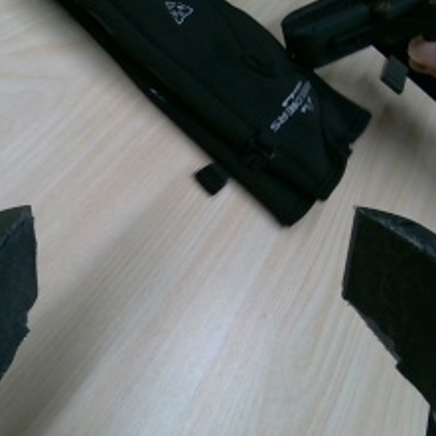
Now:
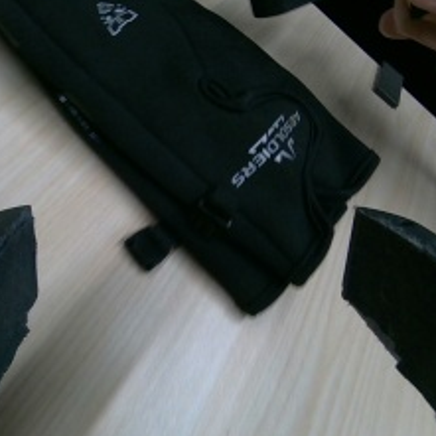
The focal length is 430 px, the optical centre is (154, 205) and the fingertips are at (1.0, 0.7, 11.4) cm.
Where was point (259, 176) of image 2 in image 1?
[290, 122]
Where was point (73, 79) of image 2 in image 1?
[152, 56]
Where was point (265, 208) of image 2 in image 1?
[296, 145]
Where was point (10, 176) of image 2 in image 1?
[106, 130]
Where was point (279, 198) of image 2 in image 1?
[306, 138]
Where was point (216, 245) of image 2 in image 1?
[260, 175]
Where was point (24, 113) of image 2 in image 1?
[112, 86]
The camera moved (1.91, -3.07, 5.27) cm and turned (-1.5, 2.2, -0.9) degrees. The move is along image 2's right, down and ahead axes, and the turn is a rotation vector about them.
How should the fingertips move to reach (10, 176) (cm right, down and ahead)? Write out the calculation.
Match in image 1: (106, 130)
Lens distortion: small
Corrected for the turn = (106, 130) rotated by (1.5, -2.2, 0.9) degrees = (90, 117)
Shift in x = 90 − 10 = 80 px
Pixels from centre = 90 − 154 = -64 px
Depth = (focal length × move right − pixels from centre × move ahead) / shift = (430 × 1.91 − (-64) × 5.27) / 80 = (821.3 − (-337.28)) / 80 = 1158.58 / 80 = 14.5 cm
Right of the camera = (x − centre x) × depth / focal length = (10 − 154) × 14.5 / 430 = -4.9 cm
Down from the camera = (y − centre y) × depth / focal length = (176 − 205) × 14.5 / 430 = -1.0 cm
Offset = (right, down, depth) − fingertips = (-4.9, -1.0, 14.5) − (1.0, 0.7, 11.4) = (-5.9, -1.7, 3.1) cm
If I closed now, would that point be between the fingertips? no
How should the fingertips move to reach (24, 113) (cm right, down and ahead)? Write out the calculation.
Match in image 1: (112, 86)
Lens distortion: small
Corrected for the turn = (112, 86) rotated by (1.5, -2.2, 0.9) degrees = (97, 72)
Shift in x = 97 − 24 = 73 px
Pixels from centre = 97 − 154 = -57 px
Depth = (focal length × move right − pixels from centre × move ahead) / shift = (430 × 1.91 − (-57) × 5.27) / 73 = (821.3 − (-300.39)) / 73 = 1121.69 / 73 = 15.4 cm
Right of the camera = (x − centre x) × depth / focal length = (24 − 154) × 15.4 / 430 = -4.7 cm
Down from the camera = (y − centre y) × depth / focal length = (113 − 205) × 15.4 / 430 = -3.3 cm
Offset = (right, down, depth) − fingertips = (-4.7, -3.3, 15.4) − (1.0, 0.7, 11.4) = (-5.7, -4.0, 4.0) cm
If I closed now, would that point be between the fingertips? no
